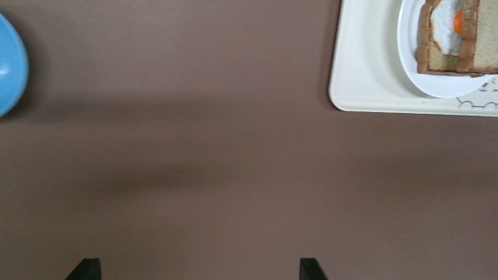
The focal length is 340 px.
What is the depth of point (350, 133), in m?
0.526
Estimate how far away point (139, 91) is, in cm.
42.6
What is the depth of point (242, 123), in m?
0.474
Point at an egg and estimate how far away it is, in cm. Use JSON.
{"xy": [447, 12], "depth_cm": 47.5}
